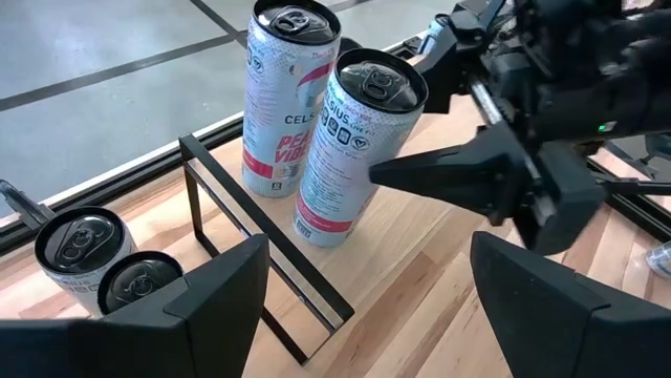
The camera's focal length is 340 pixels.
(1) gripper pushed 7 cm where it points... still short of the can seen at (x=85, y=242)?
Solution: Yes
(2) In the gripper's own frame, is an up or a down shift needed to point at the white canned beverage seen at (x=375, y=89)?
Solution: up
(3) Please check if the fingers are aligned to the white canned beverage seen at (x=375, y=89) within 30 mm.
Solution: No
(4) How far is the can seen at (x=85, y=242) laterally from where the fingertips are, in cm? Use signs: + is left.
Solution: 18.9
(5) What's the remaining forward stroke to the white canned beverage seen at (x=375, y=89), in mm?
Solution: 88
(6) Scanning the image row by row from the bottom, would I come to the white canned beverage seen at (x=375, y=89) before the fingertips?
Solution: No
